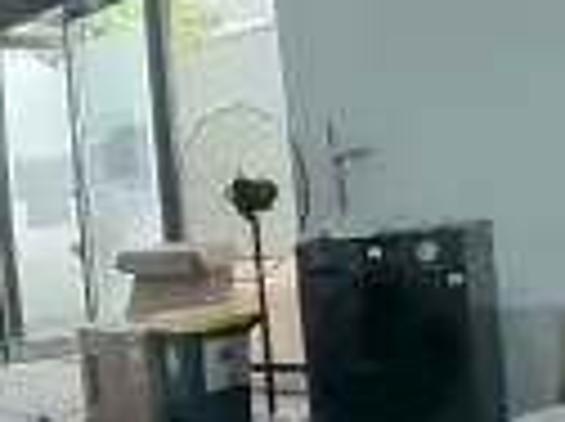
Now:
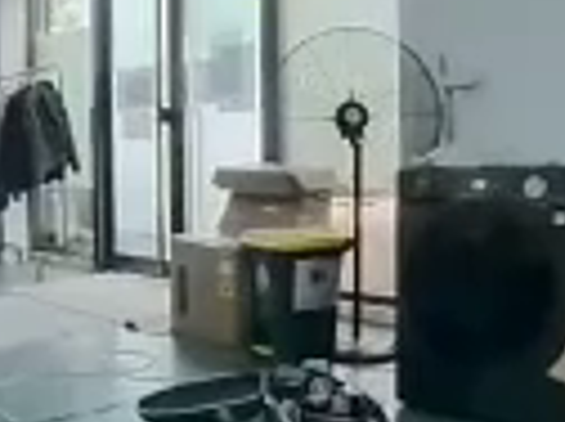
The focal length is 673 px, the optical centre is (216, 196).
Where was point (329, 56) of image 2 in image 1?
[220, 133]
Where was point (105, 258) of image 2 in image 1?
[13, 350]
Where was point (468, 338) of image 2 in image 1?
[379, 404]
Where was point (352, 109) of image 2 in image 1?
[248, 185]
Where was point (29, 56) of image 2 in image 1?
out of view
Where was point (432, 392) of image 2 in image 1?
out of view
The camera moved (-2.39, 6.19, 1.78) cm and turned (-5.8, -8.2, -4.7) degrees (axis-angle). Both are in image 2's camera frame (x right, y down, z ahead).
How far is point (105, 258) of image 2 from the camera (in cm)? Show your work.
Match in image 1: (13, 350)
Lens distortion: too large to triangulate
Depth ≈ 500.5 cm
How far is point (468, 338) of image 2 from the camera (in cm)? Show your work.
Match in image 1: (379, 404)
Lens distortion: too large to triangulate
Depth ≈ 217.0 cm
